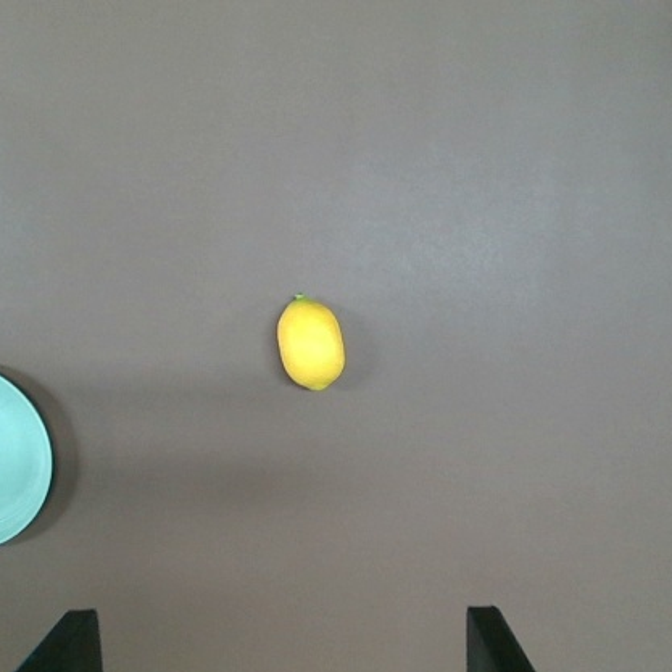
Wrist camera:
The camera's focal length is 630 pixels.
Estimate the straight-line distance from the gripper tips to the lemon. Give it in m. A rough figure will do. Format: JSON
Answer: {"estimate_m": 0.42}
